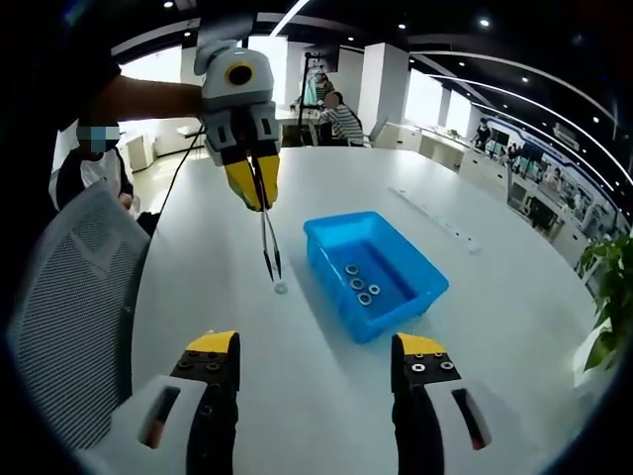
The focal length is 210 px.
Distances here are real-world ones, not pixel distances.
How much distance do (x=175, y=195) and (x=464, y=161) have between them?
9.170 ft

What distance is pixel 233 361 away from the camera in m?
0.079

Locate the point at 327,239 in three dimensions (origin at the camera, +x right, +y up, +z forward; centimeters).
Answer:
(1.4, 0.3, 30.5)

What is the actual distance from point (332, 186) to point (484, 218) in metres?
0.471

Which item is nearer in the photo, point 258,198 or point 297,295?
point 258,198

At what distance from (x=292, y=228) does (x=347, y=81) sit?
15.182ft

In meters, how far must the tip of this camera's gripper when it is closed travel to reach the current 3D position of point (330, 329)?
0.094

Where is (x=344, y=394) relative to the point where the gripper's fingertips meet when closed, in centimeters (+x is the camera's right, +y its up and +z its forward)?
(2.0, -7.9, 2.9)

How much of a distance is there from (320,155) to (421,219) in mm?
474

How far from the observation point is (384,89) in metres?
3.248

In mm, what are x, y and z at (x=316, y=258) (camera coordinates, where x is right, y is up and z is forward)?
(-3, -22, 265)

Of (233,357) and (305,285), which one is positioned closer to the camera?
(233,357)

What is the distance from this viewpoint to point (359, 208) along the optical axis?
1.417 ft

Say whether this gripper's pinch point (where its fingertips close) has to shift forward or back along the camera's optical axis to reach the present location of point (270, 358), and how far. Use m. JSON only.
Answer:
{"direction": "forward", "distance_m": 0.053}

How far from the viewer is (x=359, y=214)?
12.19 inches

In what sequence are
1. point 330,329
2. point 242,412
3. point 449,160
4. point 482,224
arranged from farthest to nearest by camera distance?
point 449,160, point 482,224, point 330,329, point 242,412

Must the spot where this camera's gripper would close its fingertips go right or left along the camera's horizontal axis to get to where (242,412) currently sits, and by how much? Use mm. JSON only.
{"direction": "left", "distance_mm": 71}

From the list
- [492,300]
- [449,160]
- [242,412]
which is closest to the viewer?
[242,412]

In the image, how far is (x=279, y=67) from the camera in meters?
2.930

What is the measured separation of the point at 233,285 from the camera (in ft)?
0.811

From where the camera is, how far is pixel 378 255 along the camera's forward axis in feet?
1.013

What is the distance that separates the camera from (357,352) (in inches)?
7.52

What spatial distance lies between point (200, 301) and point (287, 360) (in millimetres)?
128

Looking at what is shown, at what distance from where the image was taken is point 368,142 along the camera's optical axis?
2.146 m

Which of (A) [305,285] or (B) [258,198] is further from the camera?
(A) [305,285]

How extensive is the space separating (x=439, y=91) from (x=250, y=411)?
6.465m

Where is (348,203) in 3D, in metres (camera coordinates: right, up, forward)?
(0.066, 0.083, 0.444)
